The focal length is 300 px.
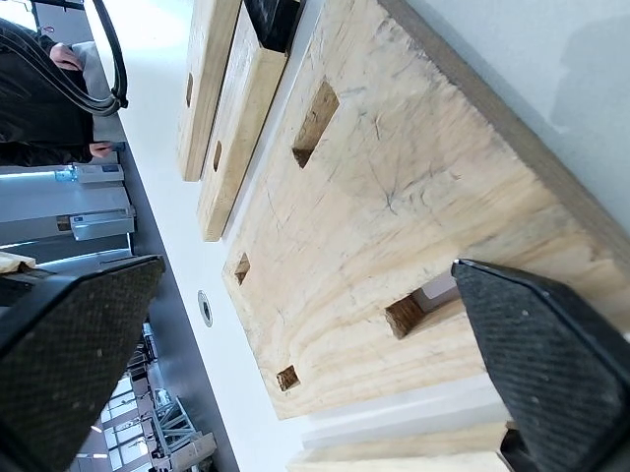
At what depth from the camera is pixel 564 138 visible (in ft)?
0.28

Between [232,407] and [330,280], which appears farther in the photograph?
[232,407]

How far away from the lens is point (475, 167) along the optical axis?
0.09 metres

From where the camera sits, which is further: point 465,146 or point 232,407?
point 232,407

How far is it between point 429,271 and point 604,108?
63 millimetres

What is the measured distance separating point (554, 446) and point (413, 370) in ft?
0.23

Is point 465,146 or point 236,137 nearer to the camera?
point 465,146

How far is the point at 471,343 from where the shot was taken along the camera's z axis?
0.10 metres

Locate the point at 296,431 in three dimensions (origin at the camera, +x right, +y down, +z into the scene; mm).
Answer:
(-16, 168, 278)

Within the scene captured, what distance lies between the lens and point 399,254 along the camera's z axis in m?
0.11

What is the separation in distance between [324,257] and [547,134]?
0.10m

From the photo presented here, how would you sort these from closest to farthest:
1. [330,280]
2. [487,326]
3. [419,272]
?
[487,326], [419,272], [330,280]

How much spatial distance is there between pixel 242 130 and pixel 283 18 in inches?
2.80

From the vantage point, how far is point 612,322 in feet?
0.24

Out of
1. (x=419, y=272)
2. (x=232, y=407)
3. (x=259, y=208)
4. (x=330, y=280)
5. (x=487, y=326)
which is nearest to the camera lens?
(x=487, y=326)

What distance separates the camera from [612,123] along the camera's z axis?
0.08 meters

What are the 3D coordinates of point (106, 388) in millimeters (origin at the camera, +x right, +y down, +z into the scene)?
(-45, 30, 65)

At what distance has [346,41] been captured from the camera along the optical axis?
0.11 metres

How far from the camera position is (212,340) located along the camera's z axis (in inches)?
17.92

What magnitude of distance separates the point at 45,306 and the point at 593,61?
0.14m

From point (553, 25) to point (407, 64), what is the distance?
0.04 meters

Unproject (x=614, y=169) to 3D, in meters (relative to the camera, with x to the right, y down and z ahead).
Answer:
(0.080, -0.022, 0.079)

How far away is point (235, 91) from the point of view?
0.19 m
